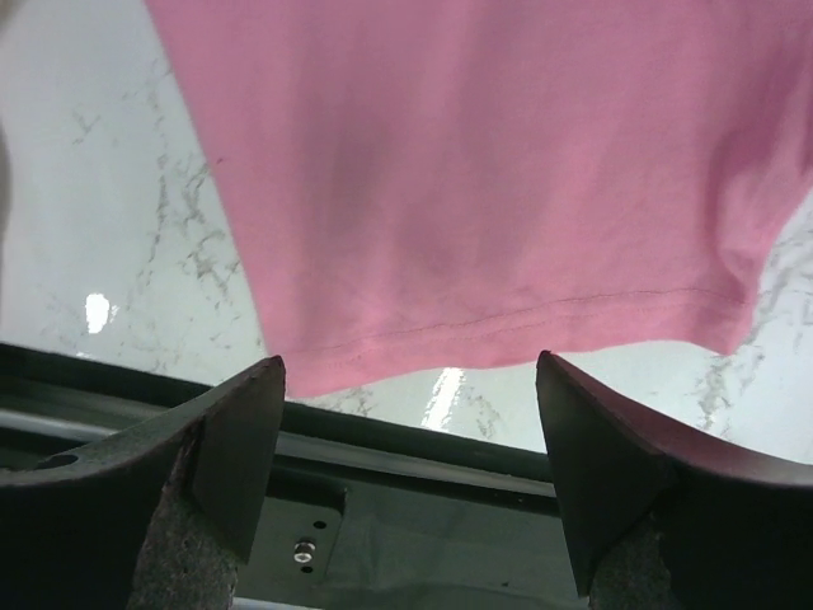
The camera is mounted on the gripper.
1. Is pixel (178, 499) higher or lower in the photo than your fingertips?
Lower.
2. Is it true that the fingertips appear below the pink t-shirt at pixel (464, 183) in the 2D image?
Yes.
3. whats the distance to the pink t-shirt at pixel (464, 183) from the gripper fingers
Roughly 6.2cm.
